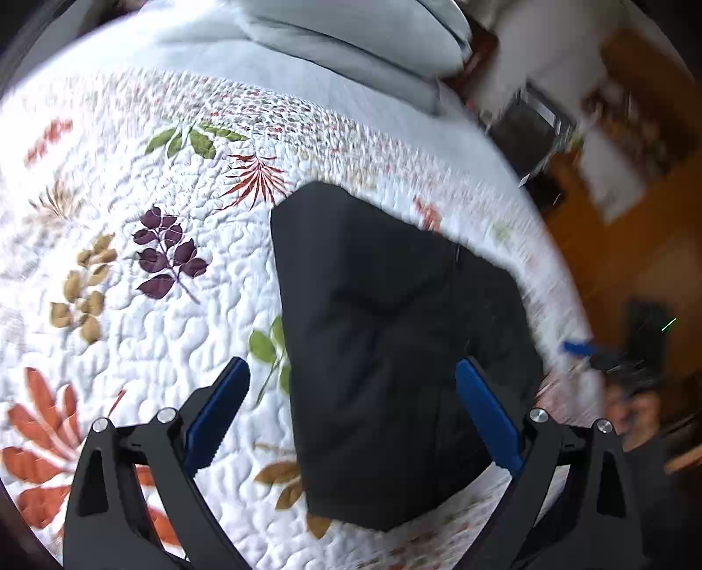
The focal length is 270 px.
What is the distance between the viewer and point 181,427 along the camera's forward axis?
0.062 m

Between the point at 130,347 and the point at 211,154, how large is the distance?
0.701 ft

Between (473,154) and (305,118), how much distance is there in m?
0.615

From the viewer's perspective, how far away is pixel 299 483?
0.141 metres

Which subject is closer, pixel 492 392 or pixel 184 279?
pixel 492 392

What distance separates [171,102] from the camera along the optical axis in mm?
232

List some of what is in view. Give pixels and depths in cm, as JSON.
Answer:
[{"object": "quilt", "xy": [131, 306], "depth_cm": 13.6}]

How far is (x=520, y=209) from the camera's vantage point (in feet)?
2.383

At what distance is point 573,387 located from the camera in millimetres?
406

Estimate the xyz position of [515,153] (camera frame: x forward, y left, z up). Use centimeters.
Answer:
(119.2, -92.1, 77.0)

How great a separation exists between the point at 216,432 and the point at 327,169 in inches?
12.99

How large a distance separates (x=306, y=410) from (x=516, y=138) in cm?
168.7

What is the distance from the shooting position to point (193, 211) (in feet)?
0.650

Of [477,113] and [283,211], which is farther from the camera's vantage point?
[477,113]

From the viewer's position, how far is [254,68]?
37.3 centimetres

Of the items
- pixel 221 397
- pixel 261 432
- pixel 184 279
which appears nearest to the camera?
pixel 221 397

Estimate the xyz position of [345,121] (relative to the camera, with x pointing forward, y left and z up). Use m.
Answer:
(0.427, 0.012, 0.306)

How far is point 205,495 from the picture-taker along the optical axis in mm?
107
